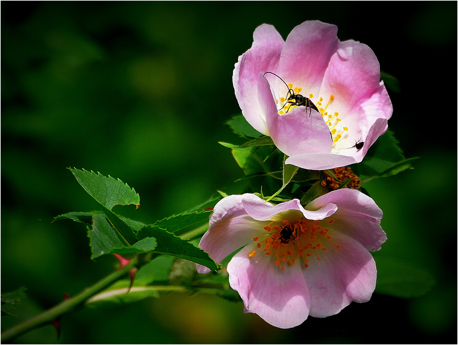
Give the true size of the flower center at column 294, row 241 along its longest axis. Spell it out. two centimetres
